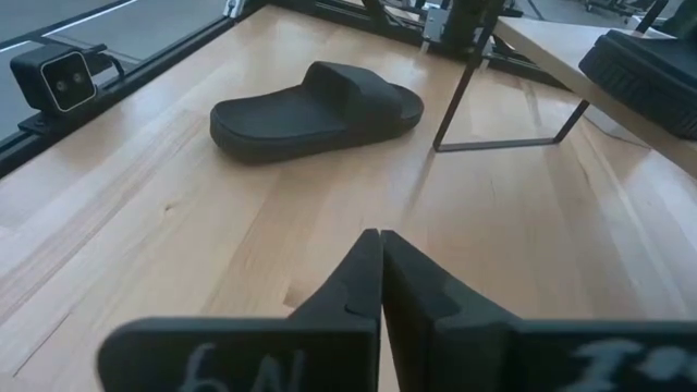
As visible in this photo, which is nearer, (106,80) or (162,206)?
(162,206)

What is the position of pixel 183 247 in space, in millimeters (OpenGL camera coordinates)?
(-117, -37, -250)

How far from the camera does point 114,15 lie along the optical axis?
2227mm

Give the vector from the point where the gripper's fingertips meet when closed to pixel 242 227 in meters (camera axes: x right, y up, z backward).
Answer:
(-0.092, -0.006, -0.164)

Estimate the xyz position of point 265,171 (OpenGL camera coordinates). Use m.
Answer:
(-0.076, 0.022, -0.323)

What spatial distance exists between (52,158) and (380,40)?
1.636 ft

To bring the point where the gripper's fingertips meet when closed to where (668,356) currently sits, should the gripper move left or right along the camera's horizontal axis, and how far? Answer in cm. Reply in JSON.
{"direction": "right", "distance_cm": 2.2}

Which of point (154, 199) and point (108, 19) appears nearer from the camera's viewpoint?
point (154, 199)

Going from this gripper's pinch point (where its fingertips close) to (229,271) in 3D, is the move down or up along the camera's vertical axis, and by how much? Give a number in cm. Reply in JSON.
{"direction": "down", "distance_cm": 3.4}

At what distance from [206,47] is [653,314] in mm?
567

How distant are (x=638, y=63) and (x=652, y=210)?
0.295m

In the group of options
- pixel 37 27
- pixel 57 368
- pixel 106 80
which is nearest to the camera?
pixel 57 368

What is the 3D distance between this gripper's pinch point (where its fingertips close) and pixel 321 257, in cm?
16.3

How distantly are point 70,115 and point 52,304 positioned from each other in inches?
7.27

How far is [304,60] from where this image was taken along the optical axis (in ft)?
1.640

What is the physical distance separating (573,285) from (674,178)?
0.313 m

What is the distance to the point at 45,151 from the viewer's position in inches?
11.48

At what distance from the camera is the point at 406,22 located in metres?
0.639

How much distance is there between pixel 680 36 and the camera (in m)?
0.446

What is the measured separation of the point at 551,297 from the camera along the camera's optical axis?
0.927ft

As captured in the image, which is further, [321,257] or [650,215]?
[650,215]

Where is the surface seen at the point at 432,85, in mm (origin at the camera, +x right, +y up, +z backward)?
(125, 163, -521)

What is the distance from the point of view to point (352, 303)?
0.206 ft

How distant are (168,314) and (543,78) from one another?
0.665 m

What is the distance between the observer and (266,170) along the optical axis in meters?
0.324

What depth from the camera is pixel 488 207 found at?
348 millimetres

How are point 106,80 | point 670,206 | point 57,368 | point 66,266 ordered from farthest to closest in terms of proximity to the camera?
point 670,206
point 106,80
point 66,266
point 57,368
